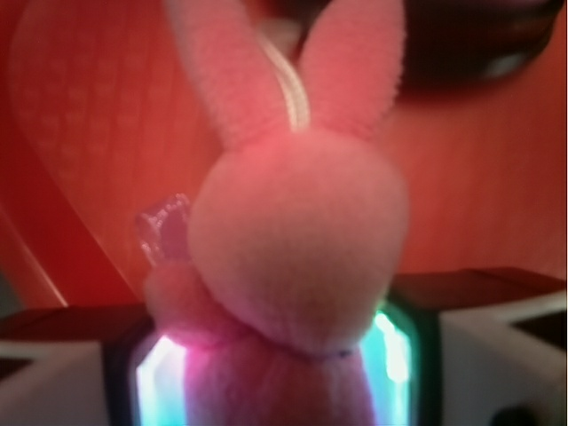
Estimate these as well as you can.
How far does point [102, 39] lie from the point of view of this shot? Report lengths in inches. 3.8 inches
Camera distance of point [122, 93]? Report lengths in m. 0.099 metres
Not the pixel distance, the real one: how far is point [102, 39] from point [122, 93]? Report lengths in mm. 21 millimetres
